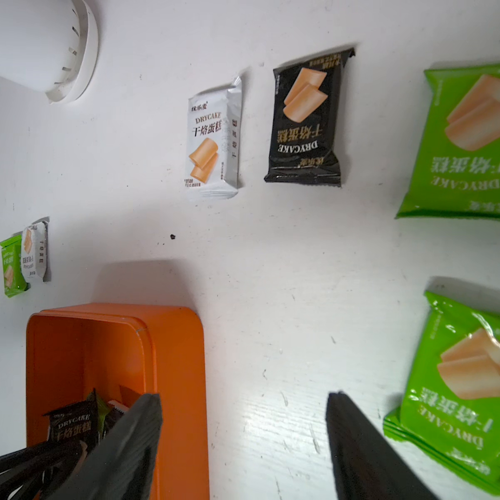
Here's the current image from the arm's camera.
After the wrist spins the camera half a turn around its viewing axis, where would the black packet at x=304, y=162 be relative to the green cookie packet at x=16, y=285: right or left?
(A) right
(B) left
B
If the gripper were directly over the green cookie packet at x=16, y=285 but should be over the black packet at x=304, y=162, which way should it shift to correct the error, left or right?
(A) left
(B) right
B
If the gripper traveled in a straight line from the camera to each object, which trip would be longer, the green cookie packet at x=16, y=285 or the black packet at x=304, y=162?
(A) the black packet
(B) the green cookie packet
B
